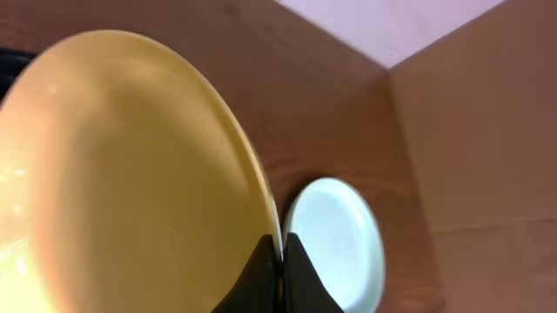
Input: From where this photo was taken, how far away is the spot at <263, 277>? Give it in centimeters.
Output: 6.9 centimeters
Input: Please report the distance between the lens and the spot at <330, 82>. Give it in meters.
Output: 0.514 meters
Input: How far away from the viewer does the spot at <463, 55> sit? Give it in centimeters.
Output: 54.2 centimeters
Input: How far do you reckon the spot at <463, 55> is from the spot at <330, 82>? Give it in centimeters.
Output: 27.3 centimeters
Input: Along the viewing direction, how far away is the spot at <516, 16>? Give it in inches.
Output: 18.9 inches
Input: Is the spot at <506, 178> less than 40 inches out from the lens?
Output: yes
